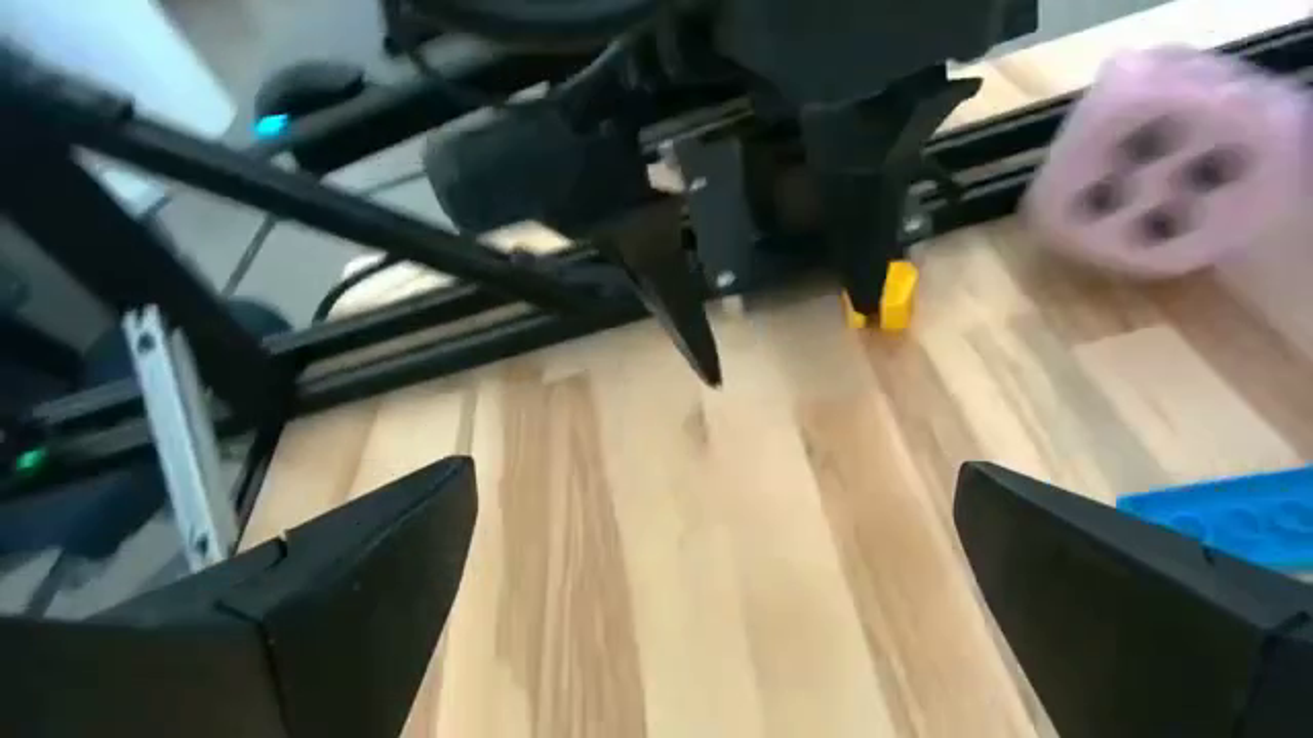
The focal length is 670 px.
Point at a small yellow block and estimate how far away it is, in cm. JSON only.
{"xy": [899, 320], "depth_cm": 34.2}
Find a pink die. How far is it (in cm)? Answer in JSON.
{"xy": [1170, 187], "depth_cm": 29.0}
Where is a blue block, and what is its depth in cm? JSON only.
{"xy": [1246, 513], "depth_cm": 22.8}
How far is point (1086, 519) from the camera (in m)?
0.082
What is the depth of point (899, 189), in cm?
21.0
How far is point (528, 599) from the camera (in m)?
0.301
